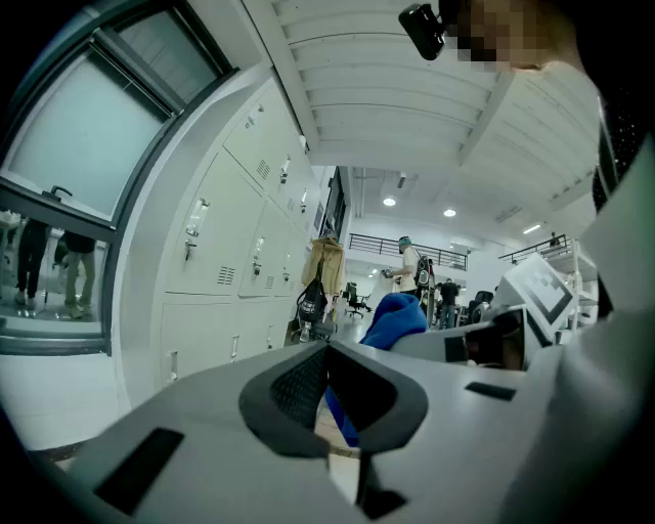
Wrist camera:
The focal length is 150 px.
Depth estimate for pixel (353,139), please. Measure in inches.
About 67.2 in.
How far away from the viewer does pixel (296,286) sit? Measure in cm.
About 112.5 cm.
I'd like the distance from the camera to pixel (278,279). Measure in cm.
About 85.9 cm.
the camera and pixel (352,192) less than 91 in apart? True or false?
False.
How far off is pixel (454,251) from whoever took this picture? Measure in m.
About 3.864 m.
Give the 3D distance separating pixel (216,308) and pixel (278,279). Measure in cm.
About 41.8 cm.
